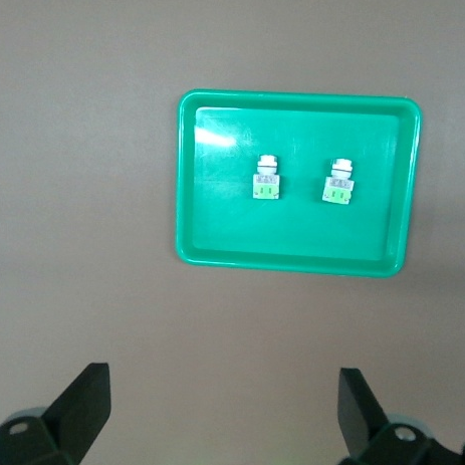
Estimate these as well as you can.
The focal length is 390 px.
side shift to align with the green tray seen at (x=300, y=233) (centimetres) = 8.8 to the right
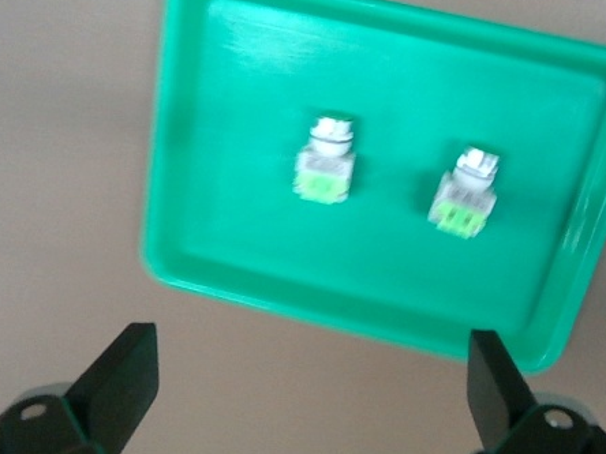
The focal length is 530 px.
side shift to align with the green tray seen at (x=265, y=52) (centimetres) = 5.0 to the left
